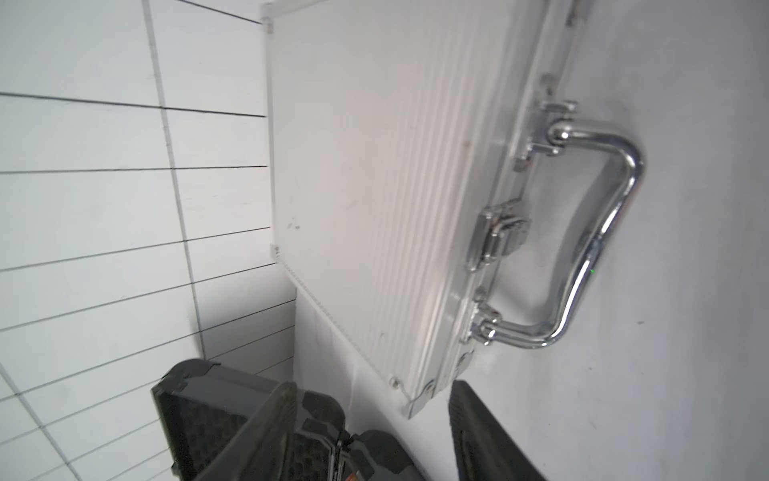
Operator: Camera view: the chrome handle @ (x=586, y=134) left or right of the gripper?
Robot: Pretty sure it's right.
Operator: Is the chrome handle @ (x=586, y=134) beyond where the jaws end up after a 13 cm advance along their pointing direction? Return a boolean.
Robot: false
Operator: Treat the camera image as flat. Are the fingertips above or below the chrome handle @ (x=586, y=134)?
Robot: In the camera image, the fingertips are below the chrome handle @ (x=586, y=134).
